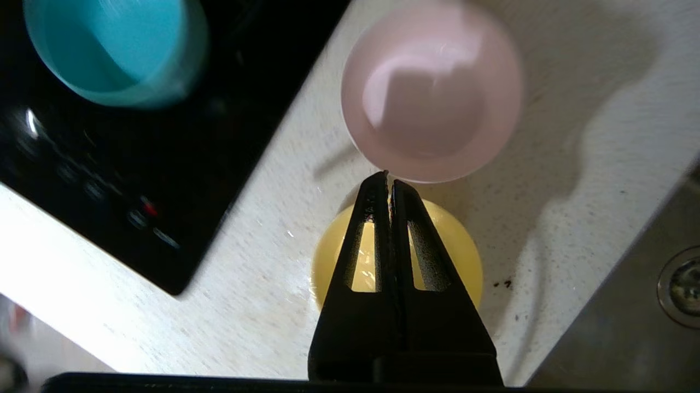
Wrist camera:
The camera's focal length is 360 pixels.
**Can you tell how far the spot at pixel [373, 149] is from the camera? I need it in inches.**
10.4 inches

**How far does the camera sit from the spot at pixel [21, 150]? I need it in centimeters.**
31.4 centimeters

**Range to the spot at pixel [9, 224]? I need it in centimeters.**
32.8 centimeters

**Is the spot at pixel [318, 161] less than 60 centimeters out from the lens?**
yes

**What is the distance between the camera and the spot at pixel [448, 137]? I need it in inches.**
11.1 inches

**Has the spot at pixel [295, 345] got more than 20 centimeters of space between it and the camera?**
yes

